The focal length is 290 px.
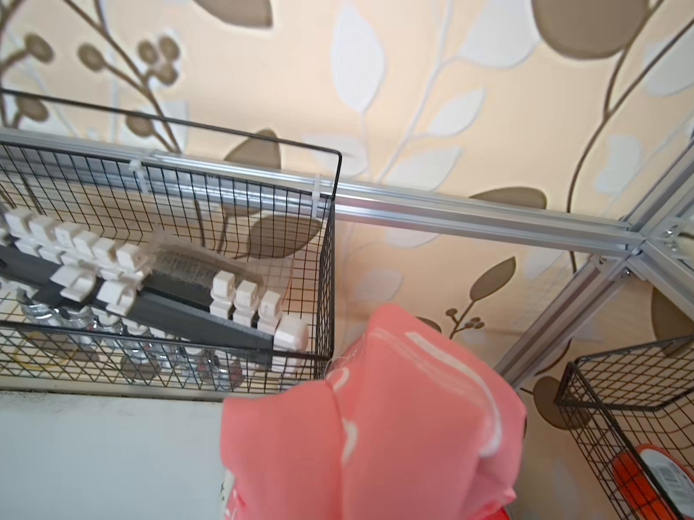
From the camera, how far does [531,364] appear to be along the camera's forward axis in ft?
1.642

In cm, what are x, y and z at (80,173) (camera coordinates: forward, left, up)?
(27.6, 26.2, 8.0)

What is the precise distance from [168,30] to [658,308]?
0.560m

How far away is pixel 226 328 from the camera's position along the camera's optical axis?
0.185 meters

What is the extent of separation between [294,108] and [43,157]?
0.242 metres

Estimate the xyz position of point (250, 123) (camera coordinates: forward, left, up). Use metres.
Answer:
(0.270, 0.091, 0.121)

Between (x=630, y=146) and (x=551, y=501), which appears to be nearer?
(x=630, y=146)

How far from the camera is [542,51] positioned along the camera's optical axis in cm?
24.7

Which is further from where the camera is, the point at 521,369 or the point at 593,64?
the point at 521,369

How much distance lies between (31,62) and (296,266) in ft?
0.973

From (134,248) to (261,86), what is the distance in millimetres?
165

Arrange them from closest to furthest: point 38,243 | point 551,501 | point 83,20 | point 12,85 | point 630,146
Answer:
1. point 38,243
2. point 83,20
3. point 12,85
4. point 630,146
5. point 551,501

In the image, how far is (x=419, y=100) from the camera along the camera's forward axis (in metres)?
0.265

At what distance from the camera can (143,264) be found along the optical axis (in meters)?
0.183

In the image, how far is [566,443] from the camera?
17.62 inches

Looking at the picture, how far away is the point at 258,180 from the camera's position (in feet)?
0.939

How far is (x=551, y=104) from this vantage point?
27.4 centimetres

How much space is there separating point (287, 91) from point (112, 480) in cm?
55.7

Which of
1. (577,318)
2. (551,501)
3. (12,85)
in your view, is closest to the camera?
(12,85)

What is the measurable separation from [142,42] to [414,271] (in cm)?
35.4

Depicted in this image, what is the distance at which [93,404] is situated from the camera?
0.485 metres

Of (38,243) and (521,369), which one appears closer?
(38,243)

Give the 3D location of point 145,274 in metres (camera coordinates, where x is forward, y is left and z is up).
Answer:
(0.183, 0.130, -0.009)
